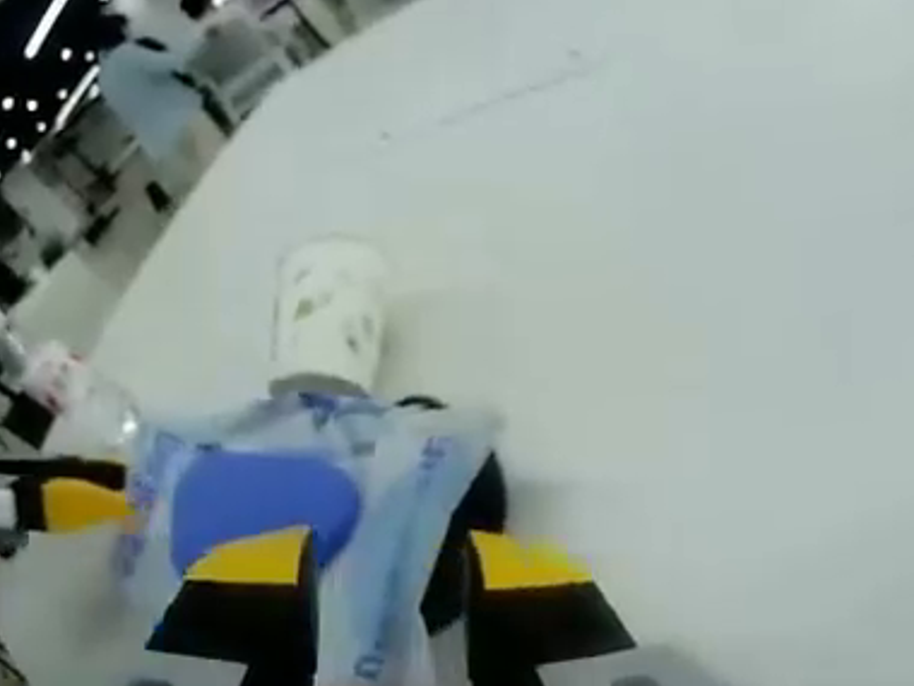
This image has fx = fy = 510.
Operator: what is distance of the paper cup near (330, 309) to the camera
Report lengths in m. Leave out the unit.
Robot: 0.250
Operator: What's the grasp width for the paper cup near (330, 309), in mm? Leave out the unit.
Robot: 54
